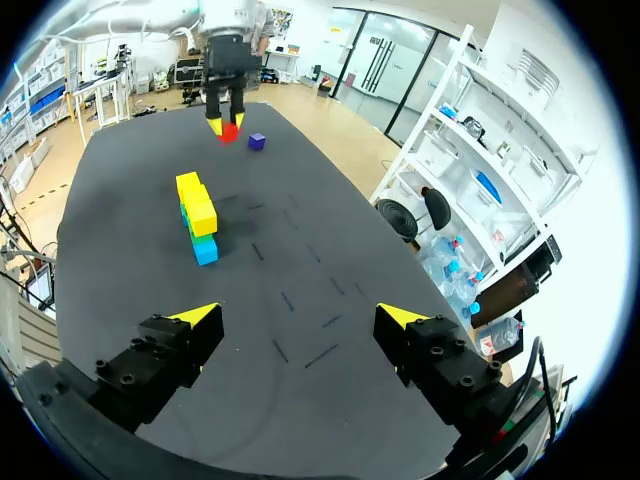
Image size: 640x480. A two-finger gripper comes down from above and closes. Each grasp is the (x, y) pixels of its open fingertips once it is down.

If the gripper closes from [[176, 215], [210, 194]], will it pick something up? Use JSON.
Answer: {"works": true}

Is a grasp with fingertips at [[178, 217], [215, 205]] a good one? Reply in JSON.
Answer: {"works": true}

